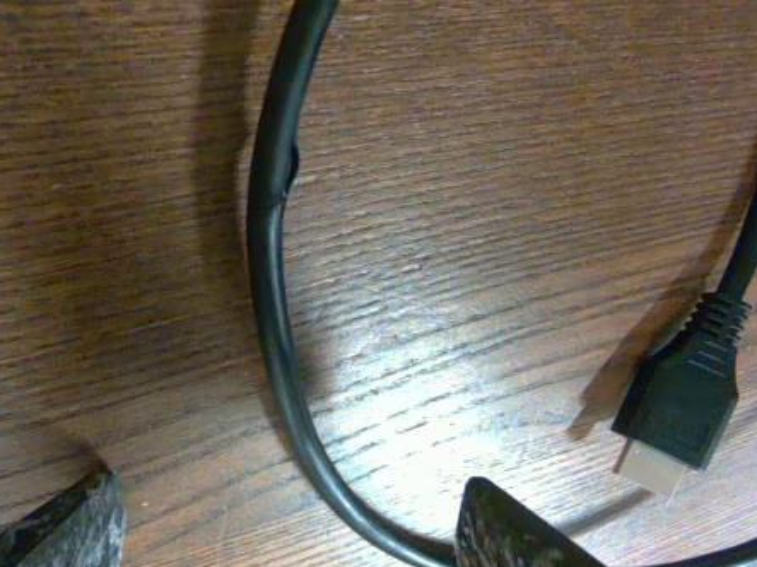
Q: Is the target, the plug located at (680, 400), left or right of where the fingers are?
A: right
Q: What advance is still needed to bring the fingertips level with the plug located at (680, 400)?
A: around 42mm
